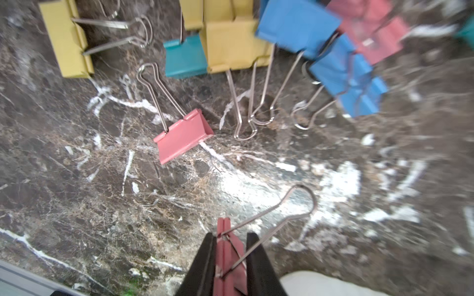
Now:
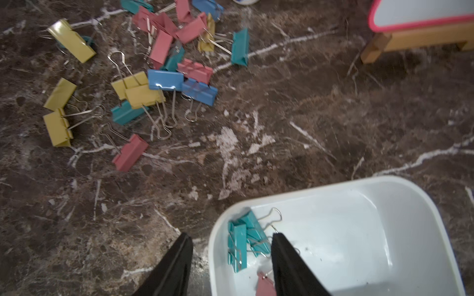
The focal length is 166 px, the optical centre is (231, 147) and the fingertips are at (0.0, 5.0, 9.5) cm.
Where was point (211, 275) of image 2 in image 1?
out of view
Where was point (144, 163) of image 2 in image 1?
[199, 158]
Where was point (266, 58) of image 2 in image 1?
out of view
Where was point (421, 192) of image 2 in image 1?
out of view
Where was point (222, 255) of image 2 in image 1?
out of view
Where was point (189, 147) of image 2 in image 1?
[276, 167]
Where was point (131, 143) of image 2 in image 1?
[188, 121]
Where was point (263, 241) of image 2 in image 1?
out of view
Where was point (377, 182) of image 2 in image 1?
out of view
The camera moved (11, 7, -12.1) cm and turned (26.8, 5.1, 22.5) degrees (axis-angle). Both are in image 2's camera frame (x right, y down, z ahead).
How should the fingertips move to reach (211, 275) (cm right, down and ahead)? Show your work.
In image 1: out of view, so can't triangulate
Estimated depth ≈ 16.9 cm
Right of the camera ≈ -2.0 cm
Down from the camera ≈ 12.2 cm
Offset = (right, down, depth) - fingertips = (-2.0, 12.2, 16.9) - (0.0, 5.0, 9.5) = (-2.0, 7.2, 7.4) cm
Would closing now pinch that exact spot? no
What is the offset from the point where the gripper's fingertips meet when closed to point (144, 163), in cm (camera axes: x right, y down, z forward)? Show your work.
In image 1: (199, 158)
Lens distortion: small
Corrected for the turn = (199, 158) rotated by (-26.8, -5.1, -22.5) degrees = (202, 263)
Shift in y = 263 - 163 = 100 px
Pixels from centre = 263 - 147 = 116 px
Depth = (focal length × move down - pixels from centre × move ahead) / shift = (166 × 7 - 116 × (-12.1)) / 100 = (1162 - (-1403.6)) / 100 = 2565.6 / 100 = 25.7 cm
Right of the camera ≈ -13.5 cm
Down from the camera ≈ 2.3 cm
Offset = (right, down, depth) - fingertips = (-13.5, 2.3, 25.7) - (0.0, 5.0, 9.5) = (-13.5, -2.7, 16.2) cm
Would closing now pinch that exact spot? no
